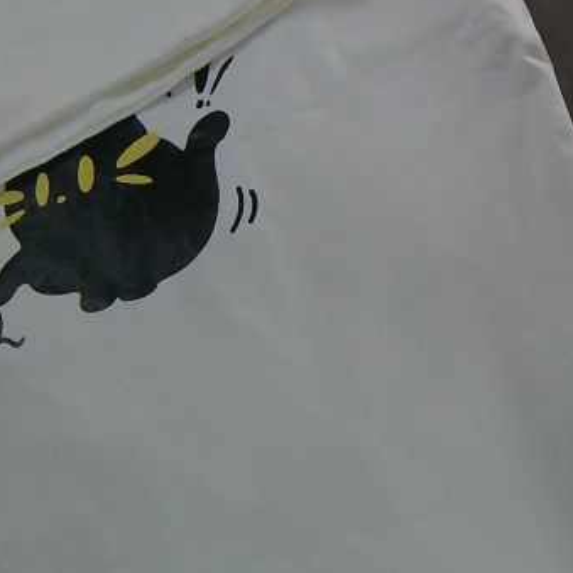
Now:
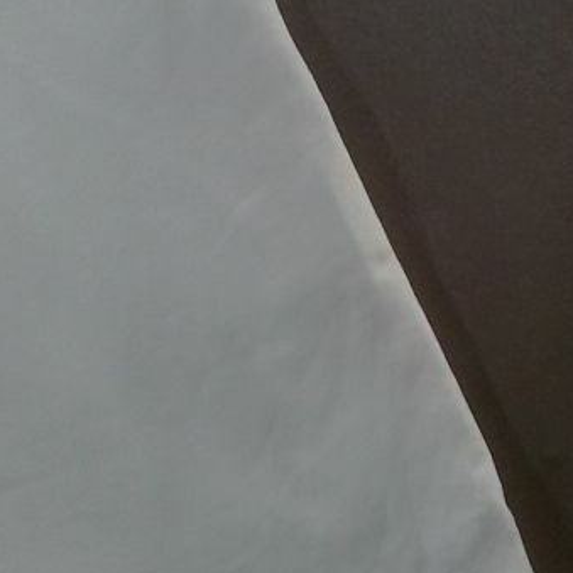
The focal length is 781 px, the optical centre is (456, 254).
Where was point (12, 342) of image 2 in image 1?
[431, 419]
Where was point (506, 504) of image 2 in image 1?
out of view
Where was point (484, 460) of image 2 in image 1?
out of view
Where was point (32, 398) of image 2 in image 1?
[448, 458]
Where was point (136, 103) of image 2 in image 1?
[503, 257]
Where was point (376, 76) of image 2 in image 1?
out of view
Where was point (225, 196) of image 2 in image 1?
[572, 329]
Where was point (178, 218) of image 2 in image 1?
[539, 342]
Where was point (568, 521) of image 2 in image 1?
out of view
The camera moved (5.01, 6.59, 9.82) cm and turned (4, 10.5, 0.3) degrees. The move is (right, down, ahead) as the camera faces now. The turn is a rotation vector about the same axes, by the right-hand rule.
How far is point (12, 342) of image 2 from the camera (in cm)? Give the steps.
Match in image 1: (431, 419)
Lens distortion: small
Corrected for the turn = (431, 419) rotated by (-4, -10.5, -0.3) degrees = (284, 482)
Parallax in x = 284 - 12 = 272 px
Pixels from centre = 284 - 456 = -172 px
Depth = (focal length × move right - pixels from centre × move ahead) / parallax = (781 × 5.01 - (-172) × 9.82) / 272 = (3912.81 - (-1689.04)) / 272 = 5601.85 / 272 = 20.6 cm
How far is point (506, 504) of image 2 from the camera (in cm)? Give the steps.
Match in image 1: out of view, so can't triangulate
Depth ≈ 17.7 cm
